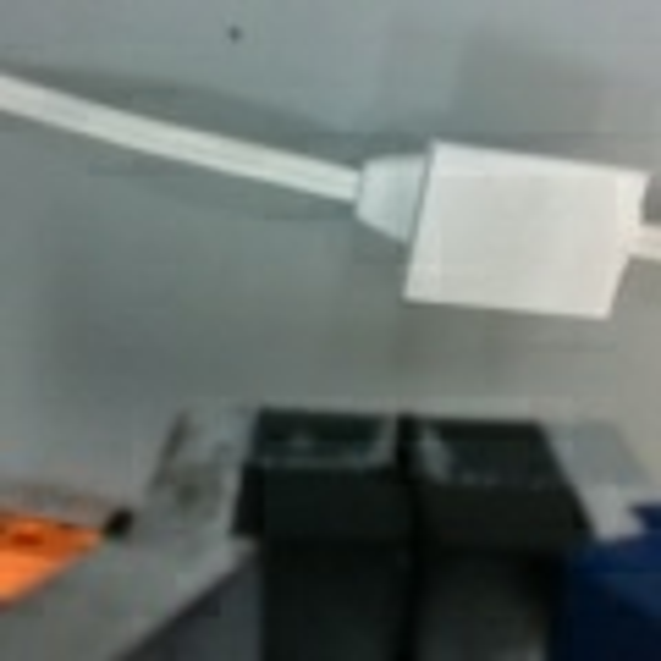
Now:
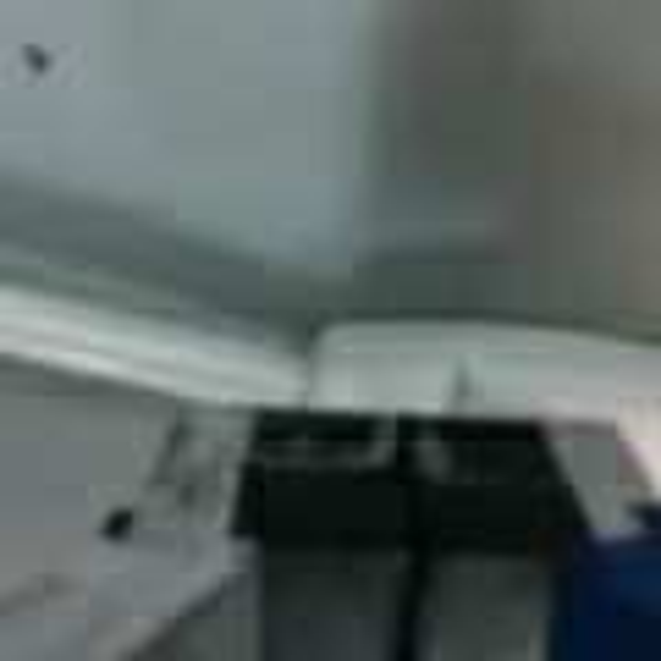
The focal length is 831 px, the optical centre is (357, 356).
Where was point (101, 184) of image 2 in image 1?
[260, 96]
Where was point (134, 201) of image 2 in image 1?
[275, 103]
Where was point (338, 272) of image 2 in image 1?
[371, 133]
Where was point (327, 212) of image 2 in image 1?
[365, 103]
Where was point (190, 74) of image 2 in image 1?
[302, 40]
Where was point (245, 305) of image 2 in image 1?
[326, 153]
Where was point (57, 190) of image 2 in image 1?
[239, 100]
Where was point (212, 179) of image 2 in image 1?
[311, 90]
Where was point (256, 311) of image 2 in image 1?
[332, 156]
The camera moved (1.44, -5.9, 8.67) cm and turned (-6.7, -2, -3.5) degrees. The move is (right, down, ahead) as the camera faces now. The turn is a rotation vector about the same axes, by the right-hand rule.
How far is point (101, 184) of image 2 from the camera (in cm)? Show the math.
Match in image 1: (260, 96)
Lens distortion: small
Without the rotation = (260, 96) rotated by (6.7, 2, 3.5) degrees = (305, -19)
Parallax in x = 305 - 101 = 204 px
Pixels from centre = 305 - 357 = -52 px
Depth = (focal length · move right - pixels from centre · move ahead) / parallax = (831 · 1.44 - (-52) · 8.67) / 204 = (1196.64 - (-450.84)) / 204 = 1647.48 / 204 = 8.1 cm
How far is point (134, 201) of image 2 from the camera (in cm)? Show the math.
Match in image 1: (275, 103)
Lens distortion: small
Without the rotation = (275, 103) rotated by (6.7, 2, 3.5) degrees = (321, -11)
Parallax in y = -11 - 201 = -212 px
Pixels from centre = -11 - 356 = -367 px
Depth = (focal length · move down - pixels from centre · move ahead) / parallax = (831 · (-5.9) - (-367) · 8.67) / (-212) = (-4902.9 - (-3181.89)) / (-212) = -1721.01 / (-212) = 8.1 cm
